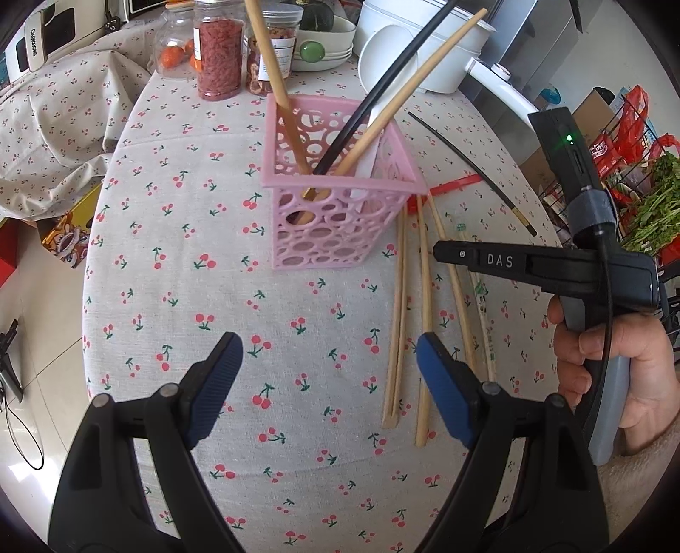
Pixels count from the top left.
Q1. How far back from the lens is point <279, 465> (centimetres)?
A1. 13.5 cm

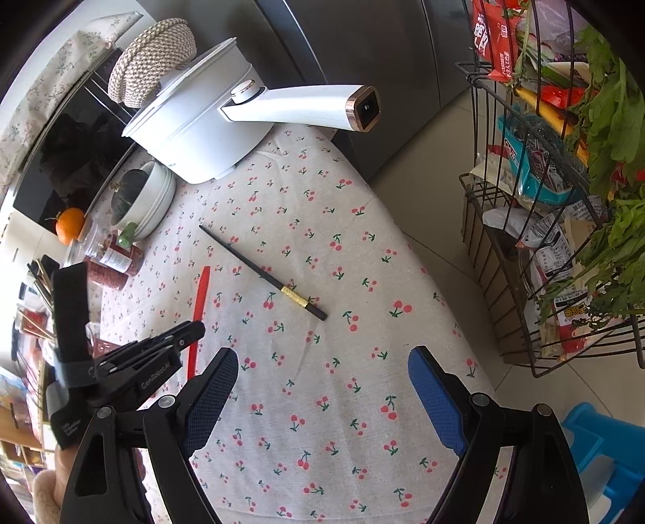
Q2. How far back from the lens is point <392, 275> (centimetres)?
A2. 20.0 cm

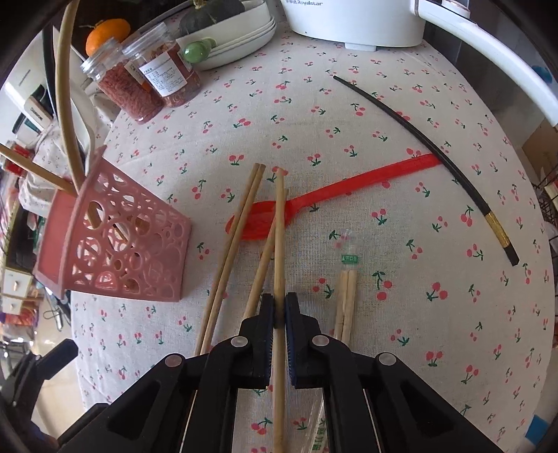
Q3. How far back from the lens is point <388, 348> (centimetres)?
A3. 11.0 cm

